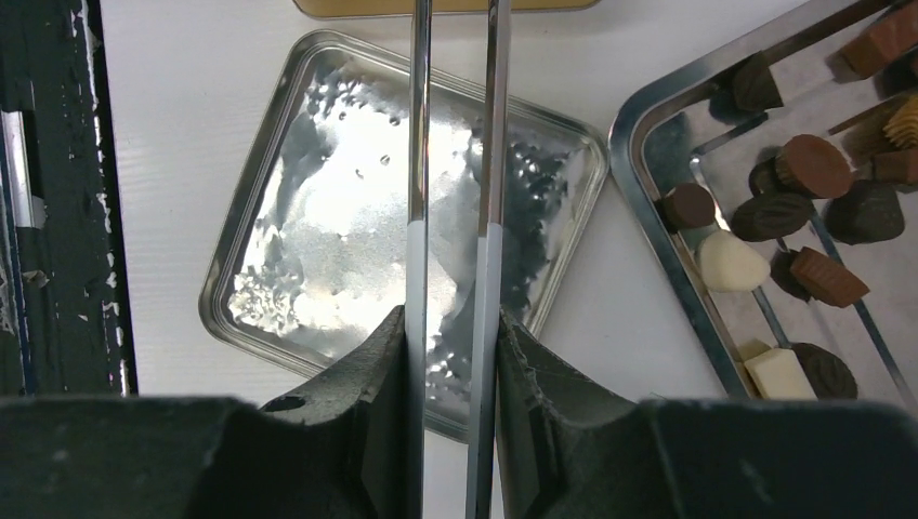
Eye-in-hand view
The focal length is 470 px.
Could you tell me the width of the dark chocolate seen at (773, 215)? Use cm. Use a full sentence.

The dark chocolate seen at (773, 215) is approximately 2 centimetres in width.

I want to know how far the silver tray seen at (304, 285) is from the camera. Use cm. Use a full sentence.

In camera coordinates, the silver tray seen at (304, 285) has a depth of 27 centimetres.

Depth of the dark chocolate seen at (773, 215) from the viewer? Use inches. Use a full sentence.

The range from the camera to the dark chocolate seen at (773, 215) is 9 inches.

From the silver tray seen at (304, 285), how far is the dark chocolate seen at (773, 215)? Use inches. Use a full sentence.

Measured in 3D, the distance from the silver tray seen at (304, 285) to the dark chocolate seen at (773, 215) is 10 inches.

